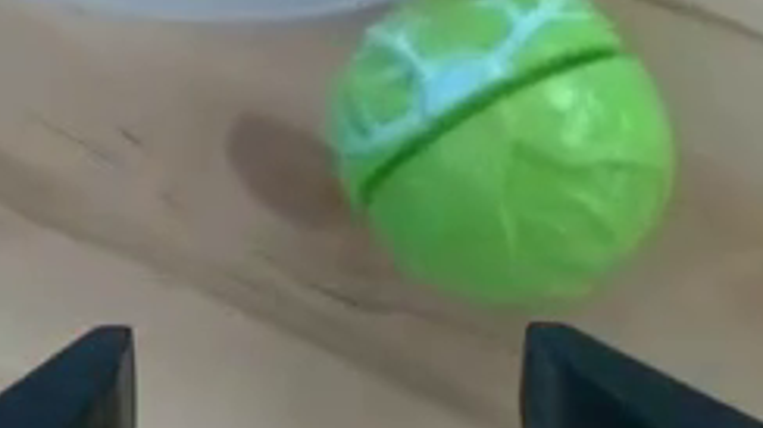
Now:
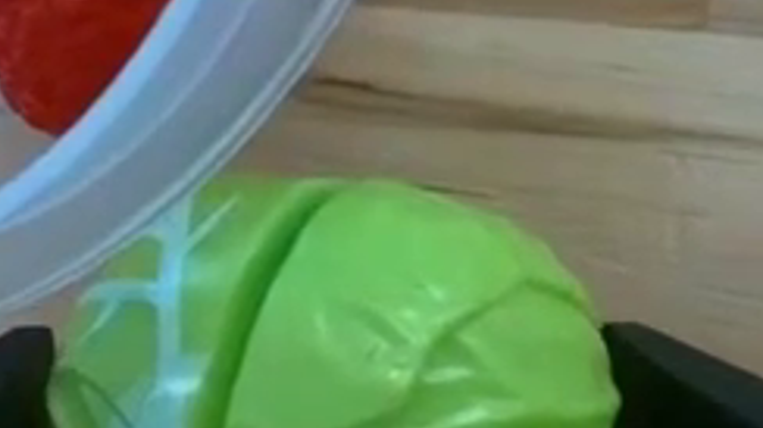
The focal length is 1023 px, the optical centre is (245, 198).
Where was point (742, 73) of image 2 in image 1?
out of view
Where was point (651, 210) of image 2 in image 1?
[692, 65]
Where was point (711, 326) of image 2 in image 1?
[705, 144]
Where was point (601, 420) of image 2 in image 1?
moved
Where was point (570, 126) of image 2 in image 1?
[660, 0]
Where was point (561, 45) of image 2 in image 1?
out of view
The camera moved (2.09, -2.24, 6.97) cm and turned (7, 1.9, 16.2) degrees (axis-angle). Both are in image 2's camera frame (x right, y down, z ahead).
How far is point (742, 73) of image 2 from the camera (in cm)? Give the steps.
Same point in image 1: out of view, so can't triangulate
Depth by eye ≈ 10.6 cm
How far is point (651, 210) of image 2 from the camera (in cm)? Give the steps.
Same point in image 1: (692, 65)
Lens distortion: small
With the camera's turn undone = (692, 65) rotated by (-7, -1.9, -16.2) degrees = (610, 79)
Shift in y = 79 − 210 = -131 px
Pixels from centre = 79 − 198 = -119 px
Depth = (focal length × move down − pixels from centre × move ahead) / shift = (1023 × (-2.24) − (-119) × 6.97) / (-131) = (-2291.52 − (-829.43)) / (-131) = -1462.09 / (-131) = 11.2 cm
